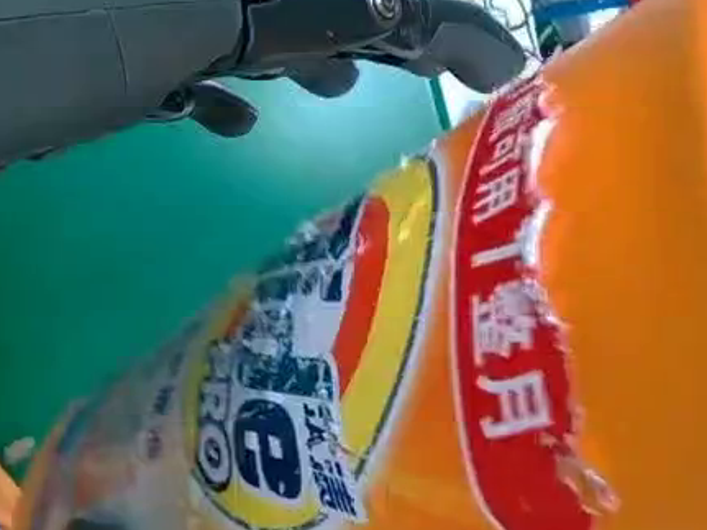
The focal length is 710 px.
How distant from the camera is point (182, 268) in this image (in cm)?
43.3

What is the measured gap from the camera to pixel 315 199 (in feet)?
1.906

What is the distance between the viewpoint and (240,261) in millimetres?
484

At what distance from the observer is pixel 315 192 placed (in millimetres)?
582
